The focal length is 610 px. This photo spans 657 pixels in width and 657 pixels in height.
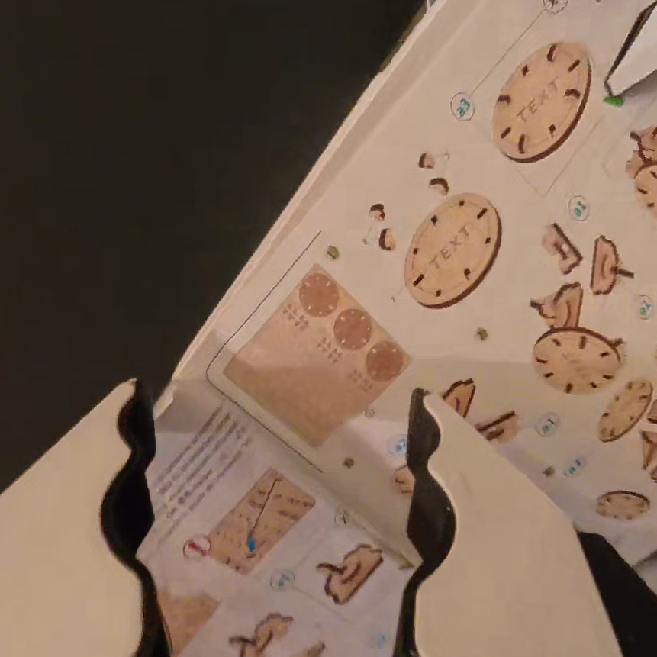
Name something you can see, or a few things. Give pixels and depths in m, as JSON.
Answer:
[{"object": "folded paper instruction sheet", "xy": [551, 293], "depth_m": 0.180}]

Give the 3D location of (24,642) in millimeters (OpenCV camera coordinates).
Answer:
(-37, 38, 65)

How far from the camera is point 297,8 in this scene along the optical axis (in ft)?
0.606

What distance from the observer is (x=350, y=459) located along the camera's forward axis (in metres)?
0.168

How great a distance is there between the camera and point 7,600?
7.1 cm

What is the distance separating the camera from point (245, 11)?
0.177 metres

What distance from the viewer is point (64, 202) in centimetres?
15.3

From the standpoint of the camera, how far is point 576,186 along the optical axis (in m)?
0.182

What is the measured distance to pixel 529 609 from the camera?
74 mm

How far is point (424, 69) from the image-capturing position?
173 mm
